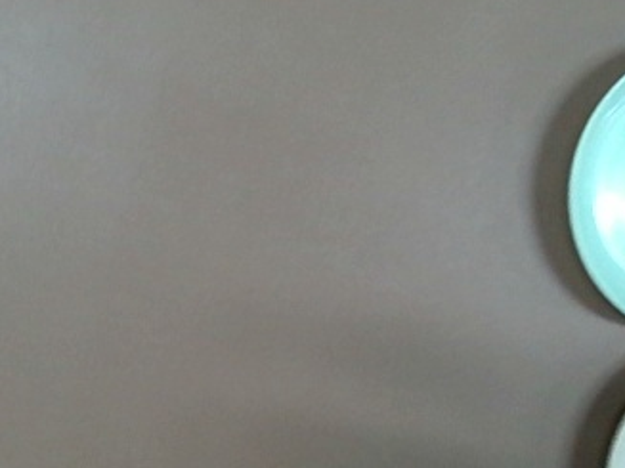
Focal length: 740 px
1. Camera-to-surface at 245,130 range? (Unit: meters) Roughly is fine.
0.48 m
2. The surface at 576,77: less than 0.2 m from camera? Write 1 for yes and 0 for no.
0
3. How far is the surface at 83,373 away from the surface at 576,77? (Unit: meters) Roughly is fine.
0.38 m
